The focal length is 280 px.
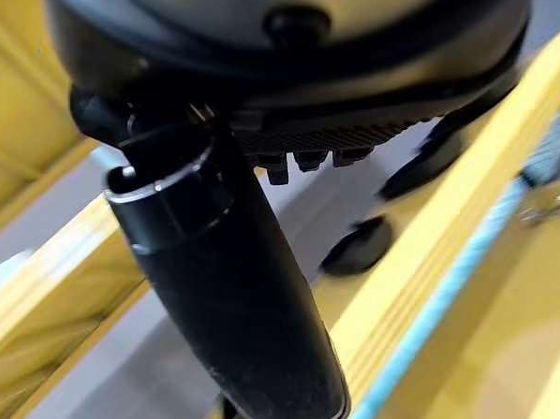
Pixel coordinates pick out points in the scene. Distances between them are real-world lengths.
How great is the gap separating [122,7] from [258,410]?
0.318ft

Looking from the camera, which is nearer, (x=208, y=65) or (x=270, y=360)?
(x=208, y=65)

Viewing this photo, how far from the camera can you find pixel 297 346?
2.85 inches

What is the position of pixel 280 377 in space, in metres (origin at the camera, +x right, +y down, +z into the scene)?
(0.000, 0.046, 0.075)

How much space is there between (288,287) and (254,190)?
25 mm

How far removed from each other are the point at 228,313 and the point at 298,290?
0.060 ft

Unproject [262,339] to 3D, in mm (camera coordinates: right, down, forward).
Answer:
(-4, 33, 69)

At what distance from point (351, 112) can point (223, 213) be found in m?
0.03

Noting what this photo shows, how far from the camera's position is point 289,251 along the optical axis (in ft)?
0.24

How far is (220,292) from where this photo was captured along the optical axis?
2.47 inches

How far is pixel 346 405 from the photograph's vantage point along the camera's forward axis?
0.09 meters

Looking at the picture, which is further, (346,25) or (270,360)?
(270,360)

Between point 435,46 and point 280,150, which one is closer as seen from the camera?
point 435,46

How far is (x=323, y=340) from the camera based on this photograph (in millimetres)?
80

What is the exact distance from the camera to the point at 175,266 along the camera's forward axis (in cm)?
6.0

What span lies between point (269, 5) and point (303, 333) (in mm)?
71

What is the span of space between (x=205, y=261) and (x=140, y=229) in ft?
0.05

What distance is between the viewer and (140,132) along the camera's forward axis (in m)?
0.06

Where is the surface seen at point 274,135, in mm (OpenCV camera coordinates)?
(-1, -17, 66)

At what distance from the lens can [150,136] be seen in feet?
0.18

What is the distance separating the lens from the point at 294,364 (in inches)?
2.92
